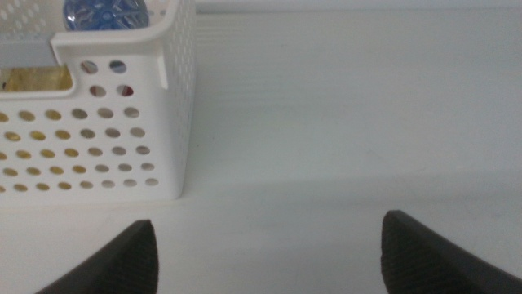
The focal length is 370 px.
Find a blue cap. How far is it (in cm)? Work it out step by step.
Location: (103, 12)
Edges: (63, 15), (148, 15)
Size in pixels = 148 − 63 = 85 px
Real size ≈ 6.9 cm
Distance = focal length × real size ÷ size in pixels = 370 × 6.9 ÷ 85 = 30.0 cm
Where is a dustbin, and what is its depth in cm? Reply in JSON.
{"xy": [122, 147], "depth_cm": 23.9}
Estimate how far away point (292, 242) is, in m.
0.257
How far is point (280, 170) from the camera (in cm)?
31.1
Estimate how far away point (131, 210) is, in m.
0.278
